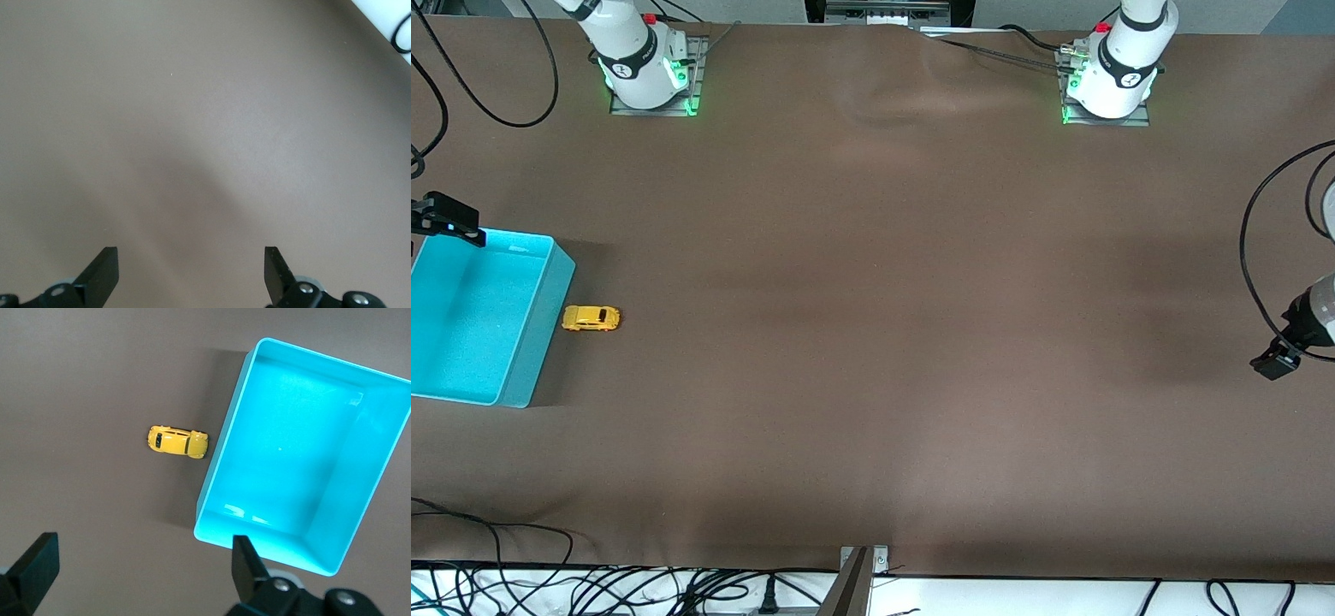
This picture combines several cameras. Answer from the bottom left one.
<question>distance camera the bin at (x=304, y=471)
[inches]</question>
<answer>Looks like 21.4 inches.</answer>
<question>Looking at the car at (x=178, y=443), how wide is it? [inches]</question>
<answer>The car at (x=178, y=443): about 1.8 inches.</answer>
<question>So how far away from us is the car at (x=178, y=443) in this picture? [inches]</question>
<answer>Roughly 20.0 inches from the viewpoint.</answer>
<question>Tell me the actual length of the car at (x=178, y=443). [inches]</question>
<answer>About 4.1 inches, I think.</answer>
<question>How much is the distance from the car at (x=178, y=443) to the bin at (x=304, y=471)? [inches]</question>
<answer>Roughly 9.6 inches in a straight line.</answer>
